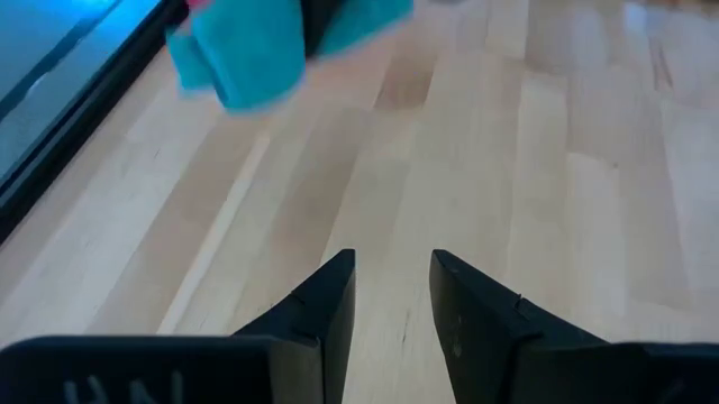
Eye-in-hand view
> Work out how far the point at column 528, row 85 is from the camera's viewpoint. Give it in m.
0.377
> In terms of depth, which comes first from the camera: the point at column 66, row 314 or the point at column 312, row 25?
point at column 312, row 25
> Order the point at column 343, row 81 and the point at column 372, row 354 by distance to the camera: which is closest?
point at column 372, row 354
> Depth estimate for the point at column 123, row 58, please. Give it in m.
0.355
